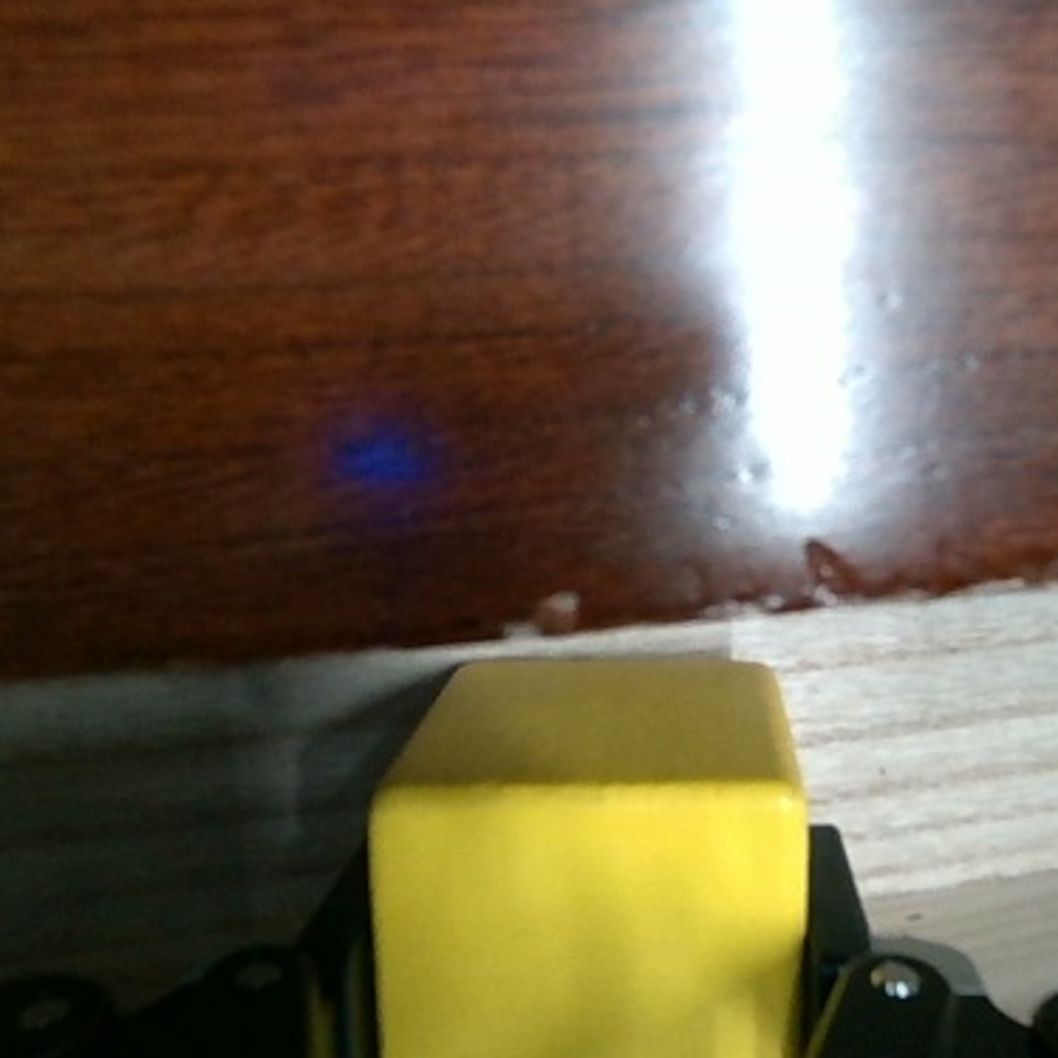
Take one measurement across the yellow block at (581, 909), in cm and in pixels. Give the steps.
True size ≈ 4.7 cm
Opposite edges: (374, 909), (804, 909)
Size in the image = 804 - 374 = 430 px
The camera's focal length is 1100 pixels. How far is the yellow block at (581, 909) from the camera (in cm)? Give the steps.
Distance = focal length × true size / size in the image = 1100 × 4.7 / 430 = 12.0 cm
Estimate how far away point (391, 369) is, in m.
0.08
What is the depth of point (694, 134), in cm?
8.3
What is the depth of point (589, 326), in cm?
8.3
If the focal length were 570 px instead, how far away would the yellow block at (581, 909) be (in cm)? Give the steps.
Distance = focal length × true size / size in the image = 570 × 4.7 / 430 = 6.2 cm
